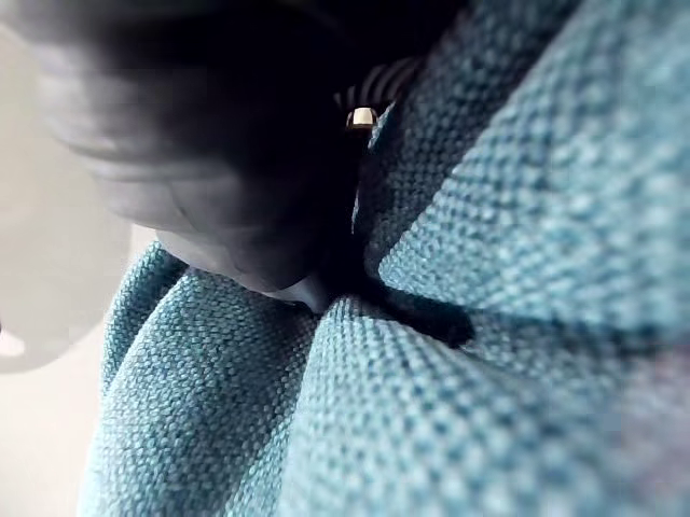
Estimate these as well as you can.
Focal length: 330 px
Prompt: What distance separates the spot at (563, 68) from the camera?
Response: ~32 millimetres.

Prompt: Quick check: how far is the spot at (177, 403) from the spot at (217, 197)?
Response: ~43 millimetres.

Prompt: Distance from camera: which is greater, the spot at (582, 301) or the spot at (177, 403)?
Response: The spot at (177, 403).

Prompt: What's the depth of the spot at (252, 115) in this frame?
Response: ~40 millimetres.

Prompt: Tell me how far into the scene the spot at (219, 291) sits, measured from the camera.
Response: ~76 millimetres.

Prompt: In this picture, how far from the camera is the spot at (458, 365)?
Response: ~38 millimetres.

Prompt: Estimate depth: the spot at (217, 197).
Response: ~46 millimetres.

